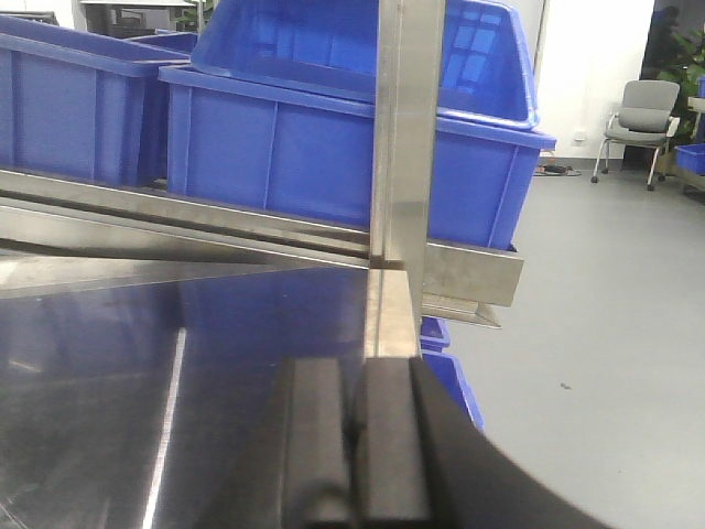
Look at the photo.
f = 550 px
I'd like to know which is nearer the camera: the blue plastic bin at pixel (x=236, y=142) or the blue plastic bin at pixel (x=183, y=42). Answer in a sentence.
The blue plastic bin at pixel (x=236, y=142) is closest.

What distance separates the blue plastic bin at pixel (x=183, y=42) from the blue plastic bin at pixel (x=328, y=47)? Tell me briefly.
About 54.5 centimetres, straight-line.

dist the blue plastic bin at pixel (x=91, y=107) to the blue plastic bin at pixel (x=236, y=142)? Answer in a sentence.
The distance is about 17.0 centimetres.

